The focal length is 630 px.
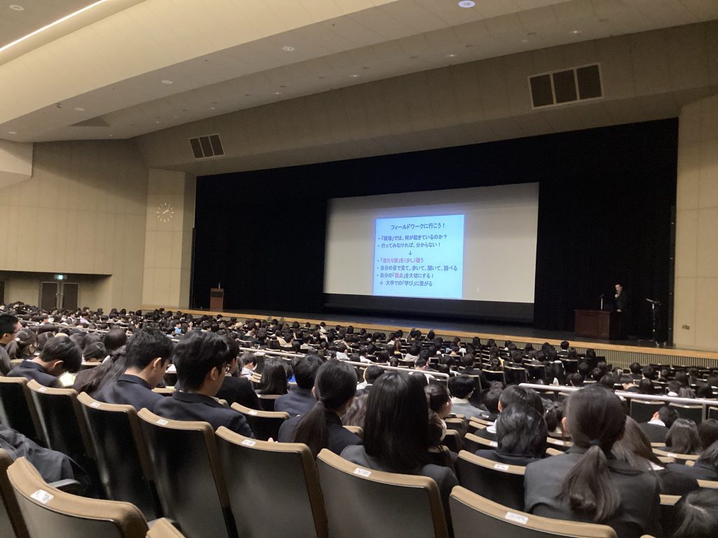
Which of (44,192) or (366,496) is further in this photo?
(44,192)

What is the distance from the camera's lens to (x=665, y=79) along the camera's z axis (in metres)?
11.6

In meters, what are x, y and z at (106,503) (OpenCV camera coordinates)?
(-0.51, 0.48, 1.27)

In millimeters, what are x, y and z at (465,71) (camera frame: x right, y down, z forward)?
(2327, -4311, 13641)

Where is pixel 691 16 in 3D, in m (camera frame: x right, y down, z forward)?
(5.32, -4.04, 10.02)

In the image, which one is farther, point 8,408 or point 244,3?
point 244,3

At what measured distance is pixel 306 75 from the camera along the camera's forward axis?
13.3 meters

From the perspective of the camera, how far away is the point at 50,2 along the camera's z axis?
10.4 m

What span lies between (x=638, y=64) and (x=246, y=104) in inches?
355

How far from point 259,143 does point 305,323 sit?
5.21 m

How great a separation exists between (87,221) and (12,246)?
2.41 m

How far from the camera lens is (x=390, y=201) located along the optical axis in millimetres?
19438

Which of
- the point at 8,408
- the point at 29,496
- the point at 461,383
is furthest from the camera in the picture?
the point at 461,383

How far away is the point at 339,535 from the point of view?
1.96 meters

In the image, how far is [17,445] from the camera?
2191mm

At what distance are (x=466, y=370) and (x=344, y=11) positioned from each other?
17.9ft

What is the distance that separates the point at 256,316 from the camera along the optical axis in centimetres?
1866

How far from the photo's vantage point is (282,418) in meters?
3.19

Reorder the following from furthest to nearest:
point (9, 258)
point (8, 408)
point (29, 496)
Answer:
1. point (9, 258)
2. point (8, 408)
3. point (29, 496)

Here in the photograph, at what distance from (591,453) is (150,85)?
1298cm

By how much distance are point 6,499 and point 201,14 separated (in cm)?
1032

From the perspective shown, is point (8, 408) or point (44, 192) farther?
point (44, 192)

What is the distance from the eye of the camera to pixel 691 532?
5.02 ft
